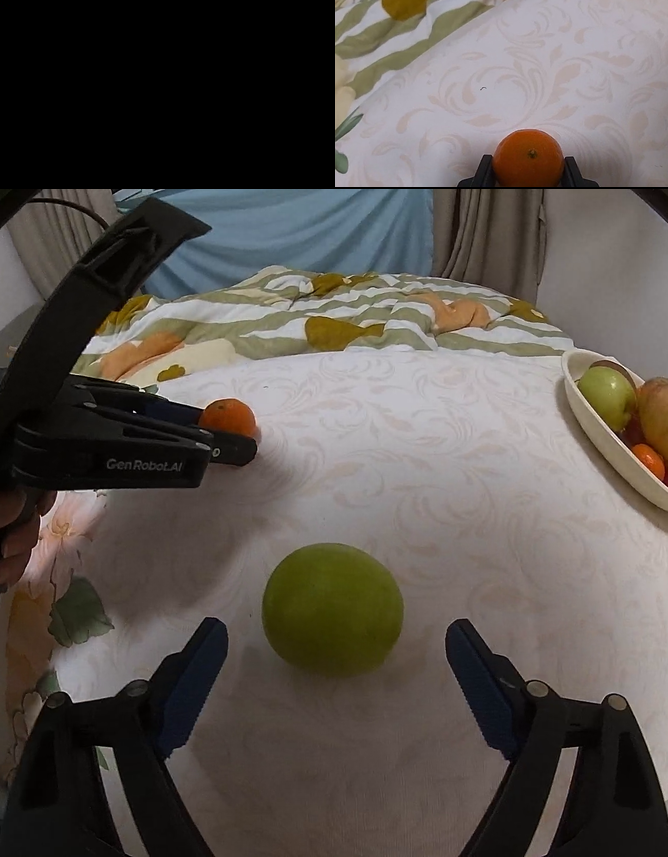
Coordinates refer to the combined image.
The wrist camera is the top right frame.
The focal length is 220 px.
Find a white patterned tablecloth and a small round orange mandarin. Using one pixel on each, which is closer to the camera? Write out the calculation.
White patterned tablecloth: at (602, 73), depth ~ 15.7 cm
Small round orange mandarin: at (528, 162), depth ~ 9.8 cm
Depths: 9.8 < 15.7
Closer to the camera: small round orange mandarin
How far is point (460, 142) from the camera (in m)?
0.13
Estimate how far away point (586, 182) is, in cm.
9.4
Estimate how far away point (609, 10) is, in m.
0.19
